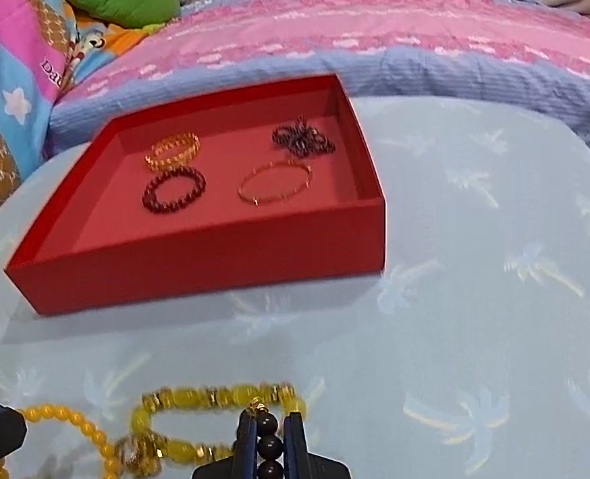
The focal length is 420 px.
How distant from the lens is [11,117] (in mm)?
461

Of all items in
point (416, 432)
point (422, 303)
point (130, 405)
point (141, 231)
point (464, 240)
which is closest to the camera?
point (416, 432)

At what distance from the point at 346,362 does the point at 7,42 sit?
2.179 feet

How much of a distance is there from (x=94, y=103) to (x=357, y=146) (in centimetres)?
43.0

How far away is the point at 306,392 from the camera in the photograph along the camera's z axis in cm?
18.9

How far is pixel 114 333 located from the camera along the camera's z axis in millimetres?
236

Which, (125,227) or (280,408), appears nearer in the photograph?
(280,408)

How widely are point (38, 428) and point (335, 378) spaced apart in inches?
6.78

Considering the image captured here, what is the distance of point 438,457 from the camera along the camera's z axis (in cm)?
15.4

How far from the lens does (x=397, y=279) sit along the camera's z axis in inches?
9.28

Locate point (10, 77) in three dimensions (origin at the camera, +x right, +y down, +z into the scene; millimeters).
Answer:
(-399, -261, 475)

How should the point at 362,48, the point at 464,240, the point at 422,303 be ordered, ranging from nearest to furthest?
1. the point at 422,303
2. the point at 464,240
3. the point at 362,48

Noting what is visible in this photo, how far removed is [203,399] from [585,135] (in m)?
0.528

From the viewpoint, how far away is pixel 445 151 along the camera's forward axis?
34.1 centimetres

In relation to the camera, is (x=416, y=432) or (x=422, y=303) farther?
(x=422, y=303)

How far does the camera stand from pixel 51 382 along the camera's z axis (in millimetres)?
213

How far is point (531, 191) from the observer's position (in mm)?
287

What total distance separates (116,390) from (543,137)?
419mm

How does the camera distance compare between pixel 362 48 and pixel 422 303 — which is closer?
pixel 422 303

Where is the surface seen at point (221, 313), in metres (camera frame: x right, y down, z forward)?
(-0.042, 0.042, 0.235)

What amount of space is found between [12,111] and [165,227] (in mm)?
371

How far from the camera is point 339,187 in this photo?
0.315m

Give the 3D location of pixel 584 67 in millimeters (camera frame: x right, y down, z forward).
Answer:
(421, -281, 472)
